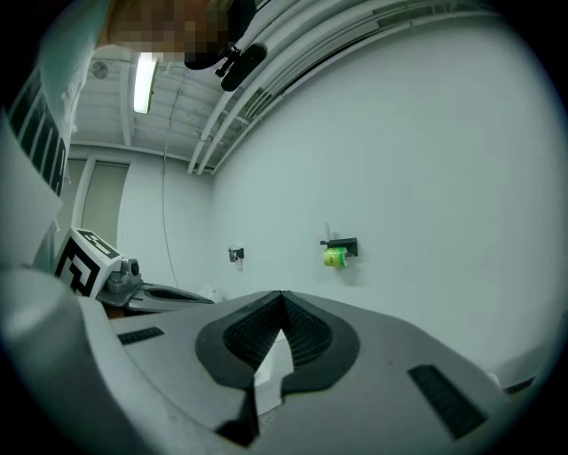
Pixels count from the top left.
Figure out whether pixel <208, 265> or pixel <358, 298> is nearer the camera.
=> Pixel <358, 298>.
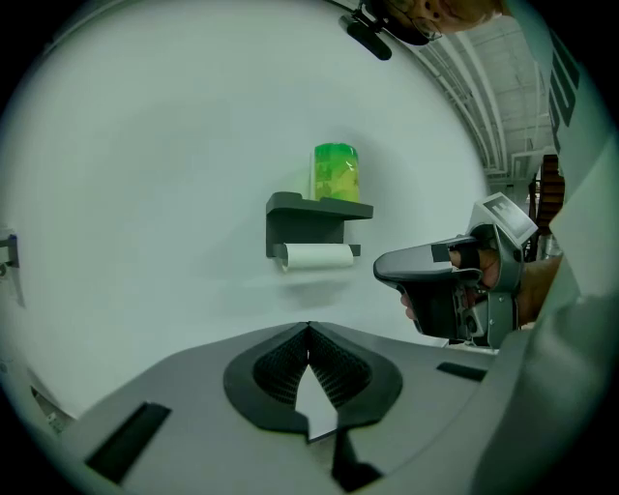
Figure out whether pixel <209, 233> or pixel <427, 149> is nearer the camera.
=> Pixel <209, 233>.
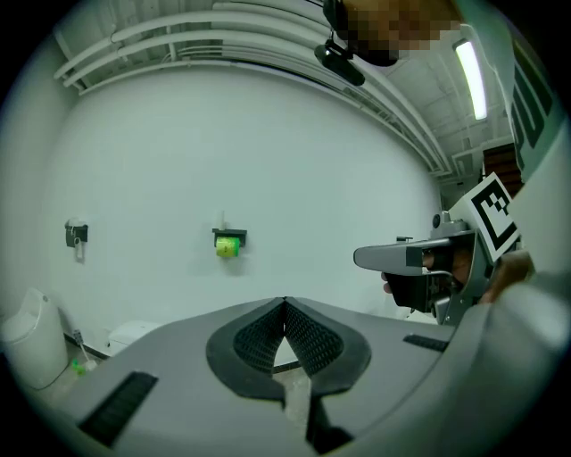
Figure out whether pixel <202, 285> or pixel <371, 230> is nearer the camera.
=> Pixel <202, 285>.
